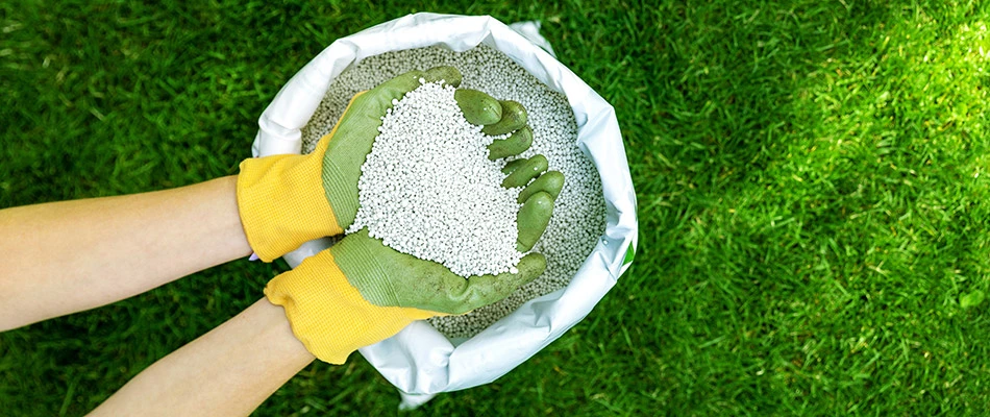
Tell me how far it is between the handful of fertilizer at (x=455, y=184) and the point at (x=55, y=72).
(A) 39.8 centimeters (B) 20.1 centimeters (C) 10.2 centimeters (D) 5.1 centimeters
=> A
Depth estimate for the gardening glove at (x=338, y=164), please.
(A) 112.9 centimeters (B) 59.3 centimeters (C) 31.1 centimeters
=> B
farther from camera: the point at (x=55, y=72) than the white plastic bag at (x=540, y=314)?
(A) Yes (B) No
=> A
